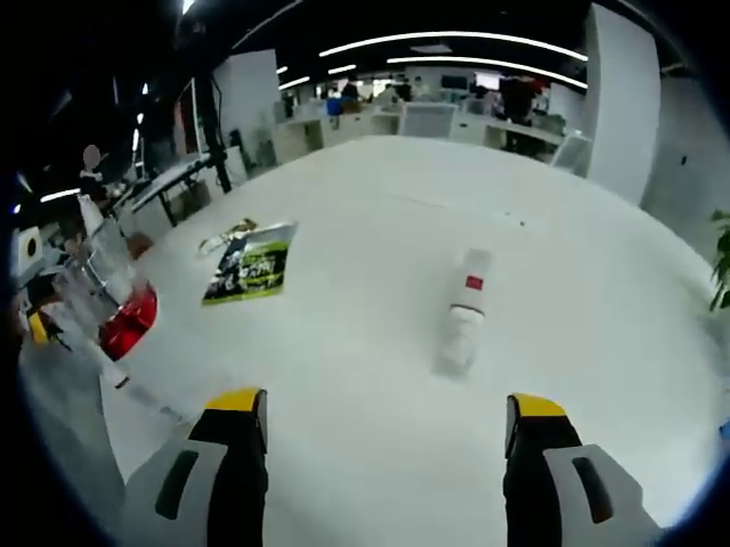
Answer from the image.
[INFO] distance from camera to the red label @ (473,282): 20 cm
[INFO] depth at pixel (367,283): 25 cm
[INFO] estimated 3D distance, pixel (489,228) to pixel (495,214): 5 cm
[INFO] pixel (389,127) vs pixel (276,186) depth delta: 156 cm
[INFO] the red label @ (473,282) distance from pixel (367,283): 11 cm
